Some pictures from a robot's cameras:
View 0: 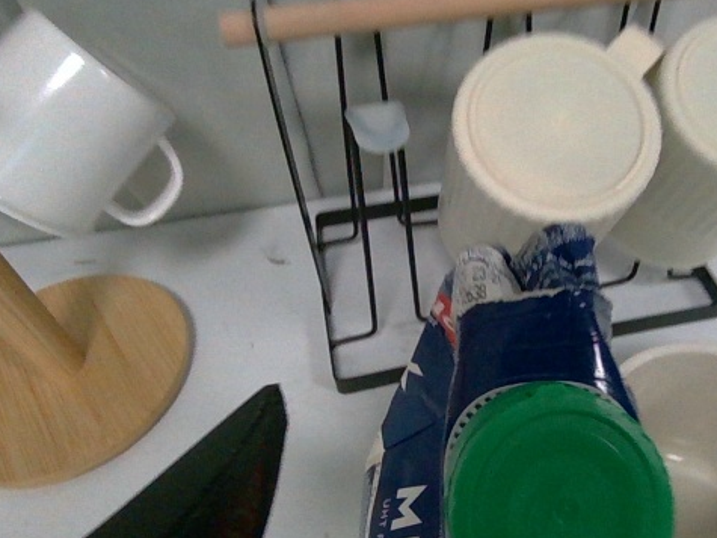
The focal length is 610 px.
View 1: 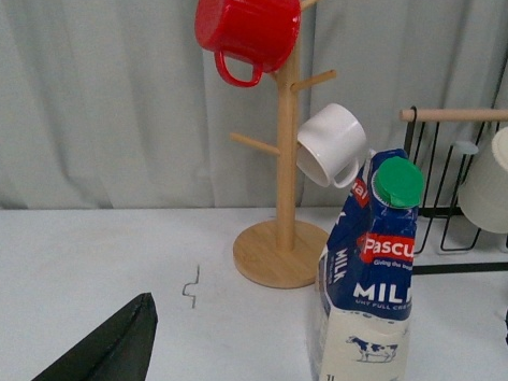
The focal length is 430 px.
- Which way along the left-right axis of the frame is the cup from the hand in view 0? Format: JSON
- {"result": "left"}
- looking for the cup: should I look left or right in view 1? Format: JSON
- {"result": "right"}
